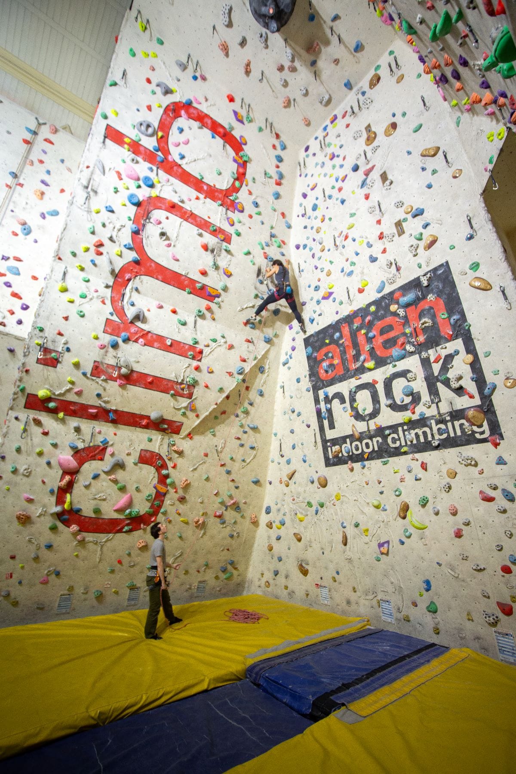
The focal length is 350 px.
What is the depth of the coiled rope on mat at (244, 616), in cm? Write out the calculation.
Endpoints: (224, 615), (268, 618)
Real size ~ 38.2 cm
Size in the image = sqrt((268 - 224)**2 + (618 - 615)**2) = 44 px
Depth = focal length * real size / size in the image = 350 * 38.2 / 44 = 303.9 cm
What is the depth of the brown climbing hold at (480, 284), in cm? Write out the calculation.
Endpoints: (469, 282), (492, 288)
Real size ~ 17.3 cm
Size in the image = sqrt((492 - 469)**2 + (288 - 282)**2) = 24 px
Depth = focal length * real size / size in the image = 350 * 17.3 / 24 = 252.3 cm
